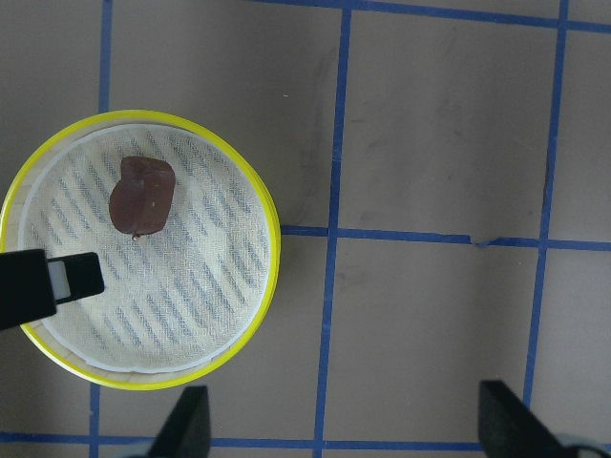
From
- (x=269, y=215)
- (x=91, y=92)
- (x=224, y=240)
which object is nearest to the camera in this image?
(x=269, y=215)

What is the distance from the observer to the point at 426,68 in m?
0.466

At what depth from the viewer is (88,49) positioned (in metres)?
0.442

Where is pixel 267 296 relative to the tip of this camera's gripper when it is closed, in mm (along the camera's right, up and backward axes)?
(-45, 4, -193)

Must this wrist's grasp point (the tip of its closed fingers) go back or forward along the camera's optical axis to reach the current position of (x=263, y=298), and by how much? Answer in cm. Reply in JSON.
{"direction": "forward", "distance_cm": 19.9}

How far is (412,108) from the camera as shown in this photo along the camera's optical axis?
0.468 metres

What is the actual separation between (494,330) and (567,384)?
0.112 metres

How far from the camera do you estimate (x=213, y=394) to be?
479mm

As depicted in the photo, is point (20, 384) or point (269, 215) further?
point (20, 384)

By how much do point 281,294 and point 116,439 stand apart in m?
0.238

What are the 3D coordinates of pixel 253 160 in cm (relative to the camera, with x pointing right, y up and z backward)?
(-6.0, 6.9, -46.2)

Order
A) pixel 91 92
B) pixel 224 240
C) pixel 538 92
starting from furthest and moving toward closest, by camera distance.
pixel 538 92
pixel 91 92
pixel 224 240

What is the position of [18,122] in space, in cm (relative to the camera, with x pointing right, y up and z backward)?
(-29.6, 10.5, -44.4)

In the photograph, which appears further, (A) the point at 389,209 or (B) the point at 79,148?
(A) the point at 389,209

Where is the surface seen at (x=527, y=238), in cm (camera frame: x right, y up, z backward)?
(24.0, -1.3, -48.8)

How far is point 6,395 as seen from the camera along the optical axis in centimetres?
46.5

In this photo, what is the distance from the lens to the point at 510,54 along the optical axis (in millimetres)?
470

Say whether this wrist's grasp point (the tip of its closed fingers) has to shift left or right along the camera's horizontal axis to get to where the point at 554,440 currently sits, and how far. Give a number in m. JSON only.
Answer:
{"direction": "right", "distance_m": 0.051}

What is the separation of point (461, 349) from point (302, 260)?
0.206 m

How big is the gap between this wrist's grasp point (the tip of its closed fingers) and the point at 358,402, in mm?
360

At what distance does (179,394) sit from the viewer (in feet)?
1.566

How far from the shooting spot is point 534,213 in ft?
1.596

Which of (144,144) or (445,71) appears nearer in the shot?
(144,144)

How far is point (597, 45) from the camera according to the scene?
476mm

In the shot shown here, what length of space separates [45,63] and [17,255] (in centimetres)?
30.8

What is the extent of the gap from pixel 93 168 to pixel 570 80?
19.26 inches

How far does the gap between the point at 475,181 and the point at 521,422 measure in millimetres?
395
